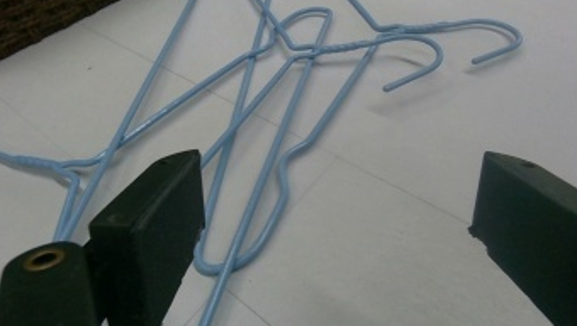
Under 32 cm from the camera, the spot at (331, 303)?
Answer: yes
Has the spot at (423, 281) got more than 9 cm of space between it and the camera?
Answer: yes
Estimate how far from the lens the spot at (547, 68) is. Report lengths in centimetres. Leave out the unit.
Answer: 24
